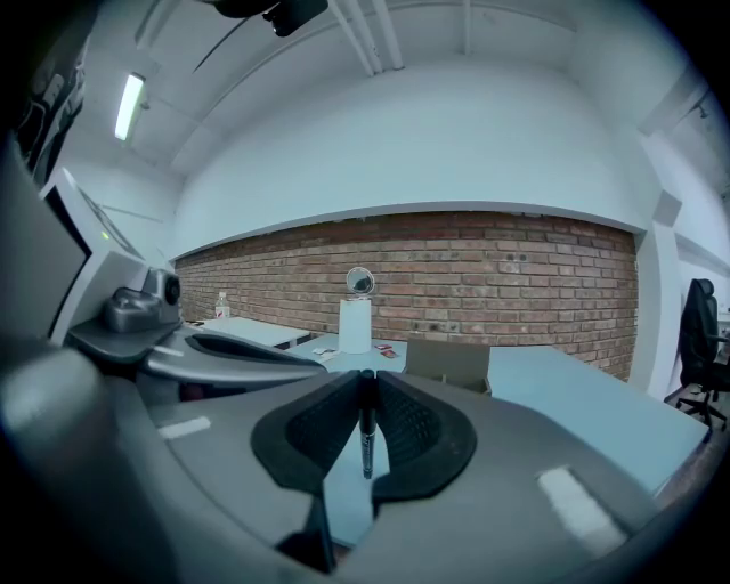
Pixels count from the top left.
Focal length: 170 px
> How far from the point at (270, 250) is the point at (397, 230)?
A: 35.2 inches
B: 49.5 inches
A
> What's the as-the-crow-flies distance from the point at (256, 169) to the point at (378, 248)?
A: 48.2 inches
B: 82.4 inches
A
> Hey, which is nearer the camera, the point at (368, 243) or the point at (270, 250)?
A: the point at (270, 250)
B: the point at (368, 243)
B
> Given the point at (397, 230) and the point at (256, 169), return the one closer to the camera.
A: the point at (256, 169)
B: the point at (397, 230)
B
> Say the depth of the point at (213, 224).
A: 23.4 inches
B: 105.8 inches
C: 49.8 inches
C
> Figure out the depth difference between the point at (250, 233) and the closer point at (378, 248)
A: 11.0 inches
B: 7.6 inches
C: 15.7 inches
B
